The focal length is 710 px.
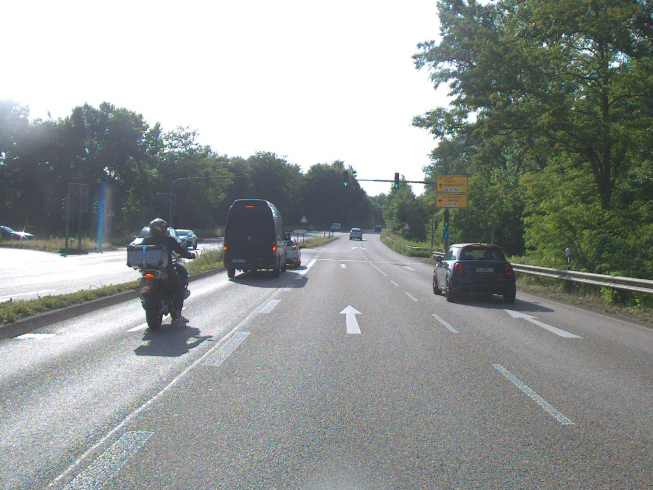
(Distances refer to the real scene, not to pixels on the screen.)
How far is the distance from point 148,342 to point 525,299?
1156 centimetres

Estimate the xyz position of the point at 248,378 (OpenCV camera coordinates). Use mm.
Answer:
(-870, 1413, 7981)

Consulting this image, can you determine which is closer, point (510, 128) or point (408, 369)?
point (408, 369)

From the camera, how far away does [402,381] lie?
7.74m

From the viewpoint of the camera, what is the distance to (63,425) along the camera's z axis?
19.6 ft

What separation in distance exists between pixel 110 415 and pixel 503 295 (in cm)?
1236

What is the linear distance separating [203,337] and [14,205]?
231ft

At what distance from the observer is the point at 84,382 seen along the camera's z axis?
7665 millimetres

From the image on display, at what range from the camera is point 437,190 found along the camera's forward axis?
5134 centimetres

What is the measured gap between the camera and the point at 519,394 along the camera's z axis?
7.11 metres

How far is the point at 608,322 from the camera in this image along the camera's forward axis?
13615mm

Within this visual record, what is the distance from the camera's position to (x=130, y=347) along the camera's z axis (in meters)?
10.0

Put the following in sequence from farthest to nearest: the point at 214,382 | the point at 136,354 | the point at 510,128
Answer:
the point at 510,128
the point at 136,354
the point at 214,382

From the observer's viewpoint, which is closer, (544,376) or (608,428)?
(608,428)

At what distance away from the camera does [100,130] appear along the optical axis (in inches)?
2979

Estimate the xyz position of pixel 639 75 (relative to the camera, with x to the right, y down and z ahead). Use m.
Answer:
(12.14, -6.28, 26.91)

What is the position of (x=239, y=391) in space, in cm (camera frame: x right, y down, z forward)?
(-87, 140, 722)

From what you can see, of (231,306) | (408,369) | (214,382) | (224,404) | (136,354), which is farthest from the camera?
(231,306)

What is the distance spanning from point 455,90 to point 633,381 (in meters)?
24.6

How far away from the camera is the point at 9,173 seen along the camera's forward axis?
7224 cm

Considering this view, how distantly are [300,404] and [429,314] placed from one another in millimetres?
8153

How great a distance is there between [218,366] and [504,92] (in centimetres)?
2293

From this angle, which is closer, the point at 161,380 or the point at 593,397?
the point at 593,397
